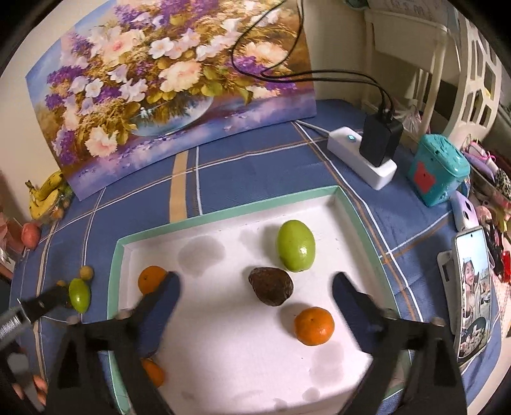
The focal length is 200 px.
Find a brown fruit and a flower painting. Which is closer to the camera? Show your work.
Brown fruit: at (271, 286), depth ≈ 15.7 cm
Flower painting: at (172, 95), depth ≈ 27.0 cm
Comparison: 15.7 < 27.0
Answer: brown fruit
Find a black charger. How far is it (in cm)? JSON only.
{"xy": [381, 139], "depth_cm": 18.6}
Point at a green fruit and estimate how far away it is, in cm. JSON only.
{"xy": [295, 246], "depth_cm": 17.0}
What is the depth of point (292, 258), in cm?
17.0
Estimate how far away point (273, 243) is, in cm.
21.2
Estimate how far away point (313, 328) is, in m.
0.133
